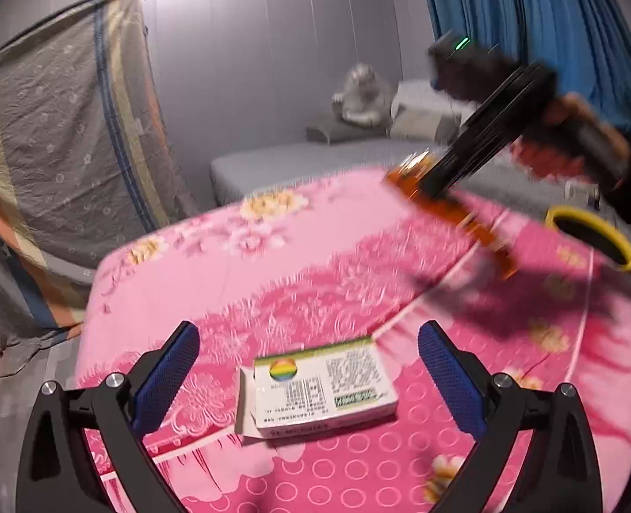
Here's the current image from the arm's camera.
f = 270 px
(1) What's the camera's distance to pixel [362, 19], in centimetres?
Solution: 171.2
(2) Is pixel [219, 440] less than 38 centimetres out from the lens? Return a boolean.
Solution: True
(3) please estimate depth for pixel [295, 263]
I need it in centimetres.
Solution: 35.3
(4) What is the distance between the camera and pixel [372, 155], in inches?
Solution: 55.4
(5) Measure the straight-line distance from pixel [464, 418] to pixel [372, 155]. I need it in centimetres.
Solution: 150.1
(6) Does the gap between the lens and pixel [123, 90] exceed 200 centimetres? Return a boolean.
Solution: False
